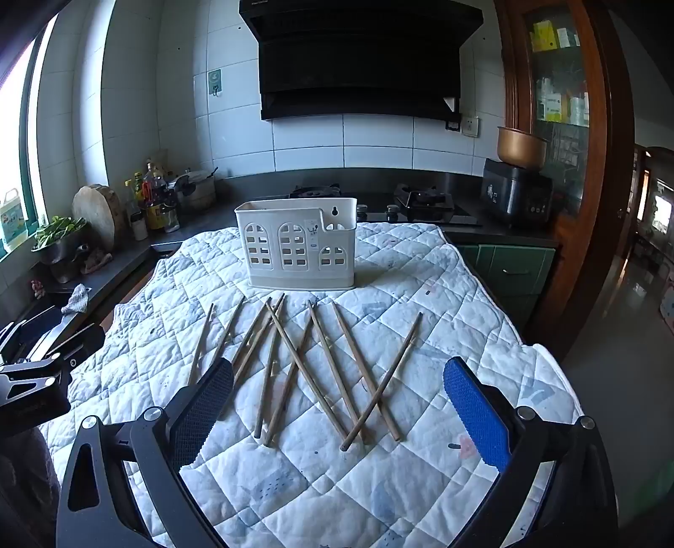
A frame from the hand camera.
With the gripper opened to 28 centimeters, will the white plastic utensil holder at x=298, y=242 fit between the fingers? Yes
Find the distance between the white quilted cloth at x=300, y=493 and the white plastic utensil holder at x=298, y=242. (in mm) 336 millimeters
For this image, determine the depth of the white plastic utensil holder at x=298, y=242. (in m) 0.397 meters
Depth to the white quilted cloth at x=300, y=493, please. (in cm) 17.1 centimeters
